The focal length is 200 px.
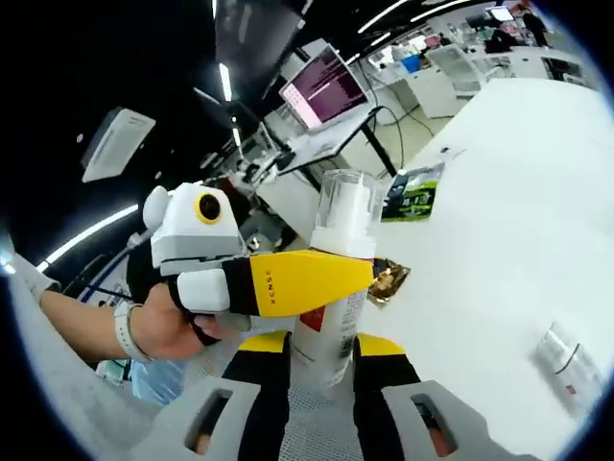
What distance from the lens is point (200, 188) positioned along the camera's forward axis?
14.2 centimetres

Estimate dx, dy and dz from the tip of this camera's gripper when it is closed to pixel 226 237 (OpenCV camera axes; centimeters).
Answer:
(-8.9, -5.8, 2.9)

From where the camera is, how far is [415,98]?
2.616 meters

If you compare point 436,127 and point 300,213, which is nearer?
point 300,213

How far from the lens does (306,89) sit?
557 millimetres

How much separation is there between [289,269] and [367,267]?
0.030 metres

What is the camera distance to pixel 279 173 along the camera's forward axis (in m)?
0.661

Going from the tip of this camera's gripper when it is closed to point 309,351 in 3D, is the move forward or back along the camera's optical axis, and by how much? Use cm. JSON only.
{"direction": "back", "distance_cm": 2.9}

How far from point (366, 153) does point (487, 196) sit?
1725 millimetres

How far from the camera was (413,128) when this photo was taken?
238.1 centimetres

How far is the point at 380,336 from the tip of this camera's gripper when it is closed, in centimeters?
11.5

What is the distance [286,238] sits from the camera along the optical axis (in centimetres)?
229.0

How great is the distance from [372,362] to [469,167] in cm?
36.9

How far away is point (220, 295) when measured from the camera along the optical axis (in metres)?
0.085

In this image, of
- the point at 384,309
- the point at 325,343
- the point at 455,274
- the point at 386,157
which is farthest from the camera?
the point at 386,157

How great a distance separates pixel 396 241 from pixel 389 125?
359.6cm

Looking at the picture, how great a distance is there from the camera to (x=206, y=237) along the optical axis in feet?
0.458

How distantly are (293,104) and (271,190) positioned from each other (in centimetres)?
98.3

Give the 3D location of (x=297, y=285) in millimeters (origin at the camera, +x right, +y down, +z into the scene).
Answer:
(-8, 17, 76)

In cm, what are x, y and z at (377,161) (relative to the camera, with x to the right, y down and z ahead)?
(56.5, -78.0, 184.1)

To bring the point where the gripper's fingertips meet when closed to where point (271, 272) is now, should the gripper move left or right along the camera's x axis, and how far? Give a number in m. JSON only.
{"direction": "left", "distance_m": 0.031}

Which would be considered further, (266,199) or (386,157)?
(266,199)

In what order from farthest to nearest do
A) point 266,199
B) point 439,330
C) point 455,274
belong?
point 266,199 > point 455,274 > point 439,330

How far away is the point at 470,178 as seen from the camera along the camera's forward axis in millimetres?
263

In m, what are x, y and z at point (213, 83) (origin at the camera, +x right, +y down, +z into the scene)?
(-1.733, -2.567, 2.204)

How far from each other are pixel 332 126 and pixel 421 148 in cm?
180.0

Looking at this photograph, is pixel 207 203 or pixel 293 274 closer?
pixel 293 274
